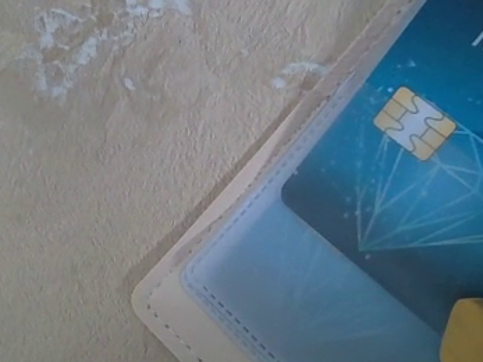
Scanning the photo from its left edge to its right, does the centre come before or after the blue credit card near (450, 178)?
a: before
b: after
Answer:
a
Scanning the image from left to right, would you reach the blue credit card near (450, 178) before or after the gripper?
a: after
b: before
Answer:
a
